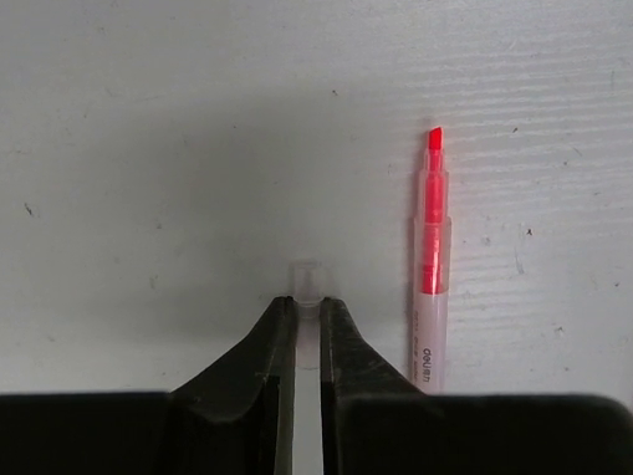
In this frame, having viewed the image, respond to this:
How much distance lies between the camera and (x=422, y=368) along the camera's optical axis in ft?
0.49

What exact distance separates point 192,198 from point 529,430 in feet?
0.40

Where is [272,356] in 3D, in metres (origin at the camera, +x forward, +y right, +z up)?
(0.095, -0.009, -0.023)

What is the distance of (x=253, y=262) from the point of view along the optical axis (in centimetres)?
14.6

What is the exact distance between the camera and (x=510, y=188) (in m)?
0.13

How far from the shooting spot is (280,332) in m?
0.11

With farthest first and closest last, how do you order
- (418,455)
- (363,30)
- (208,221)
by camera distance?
(208,221)
(363,30)
(418,455)

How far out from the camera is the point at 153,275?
150mm

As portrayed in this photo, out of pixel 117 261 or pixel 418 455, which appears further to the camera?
pixel 117 261

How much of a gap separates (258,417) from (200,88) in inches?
3.72

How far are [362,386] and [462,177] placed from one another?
2.91 inches

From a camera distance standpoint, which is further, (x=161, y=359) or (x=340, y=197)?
(x=161, y=359)

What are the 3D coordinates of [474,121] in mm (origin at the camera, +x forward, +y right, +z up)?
(127, 41, 30)

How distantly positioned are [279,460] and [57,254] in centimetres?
10.5

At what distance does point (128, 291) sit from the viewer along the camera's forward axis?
6.03 inches

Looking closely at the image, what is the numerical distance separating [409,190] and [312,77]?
0.04 meters

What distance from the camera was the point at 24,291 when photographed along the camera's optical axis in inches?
6.16

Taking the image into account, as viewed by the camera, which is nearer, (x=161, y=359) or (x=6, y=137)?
(x=6, y=137)

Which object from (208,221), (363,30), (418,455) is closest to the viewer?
(418,455)

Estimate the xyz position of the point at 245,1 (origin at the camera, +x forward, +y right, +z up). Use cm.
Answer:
(12.2, -1.7, 5.8)

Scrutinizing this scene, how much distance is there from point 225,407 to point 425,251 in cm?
8.3

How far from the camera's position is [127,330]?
158 millimetres

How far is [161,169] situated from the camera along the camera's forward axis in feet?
0.46
